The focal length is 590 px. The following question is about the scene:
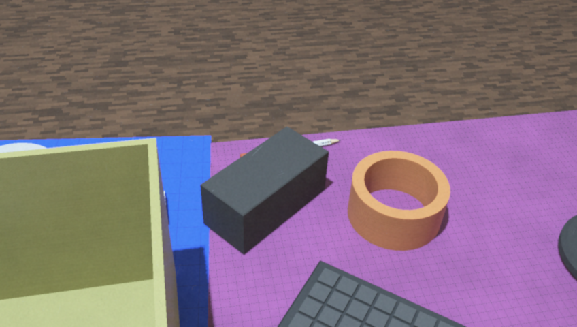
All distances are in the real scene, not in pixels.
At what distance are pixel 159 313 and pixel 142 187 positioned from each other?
0.16m

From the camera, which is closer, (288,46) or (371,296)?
(371,296)

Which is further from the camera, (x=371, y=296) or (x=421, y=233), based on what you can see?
(x=421, y=233)

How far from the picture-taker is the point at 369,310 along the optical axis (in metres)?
0.53

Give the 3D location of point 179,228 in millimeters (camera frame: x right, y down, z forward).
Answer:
(-112, 67, 609)

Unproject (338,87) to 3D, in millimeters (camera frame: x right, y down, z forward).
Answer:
(189, -286, 2218)

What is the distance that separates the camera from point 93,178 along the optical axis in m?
0.46

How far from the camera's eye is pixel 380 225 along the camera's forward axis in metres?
0.58

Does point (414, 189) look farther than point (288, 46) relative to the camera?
No

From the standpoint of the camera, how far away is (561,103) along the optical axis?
2199 millimetres

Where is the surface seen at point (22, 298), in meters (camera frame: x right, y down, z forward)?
(-0.242, 0.123, 0.536)

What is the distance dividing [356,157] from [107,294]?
321 millimetres

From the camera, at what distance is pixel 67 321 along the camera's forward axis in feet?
1.71

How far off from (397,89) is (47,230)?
6.139 feet

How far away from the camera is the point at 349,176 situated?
0.68m

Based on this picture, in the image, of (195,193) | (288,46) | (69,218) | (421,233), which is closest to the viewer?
(69,218)

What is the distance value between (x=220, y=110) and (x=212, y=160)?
4.653ft

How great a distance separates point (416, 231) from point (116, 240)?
28.5cm

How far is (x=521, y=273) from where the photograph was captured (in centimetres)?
58.4

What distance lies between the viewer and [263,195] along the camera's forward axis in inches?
22.28

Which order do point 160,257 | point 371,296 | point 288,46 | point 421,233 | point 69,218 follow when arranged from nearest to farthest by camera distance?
point 160,257
point 69,218
point 371,296
point 421,233
point 288,46

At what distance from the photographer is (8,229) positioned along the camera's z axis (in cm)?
47.8

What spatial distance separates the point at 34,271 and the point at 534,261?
480 millimetres
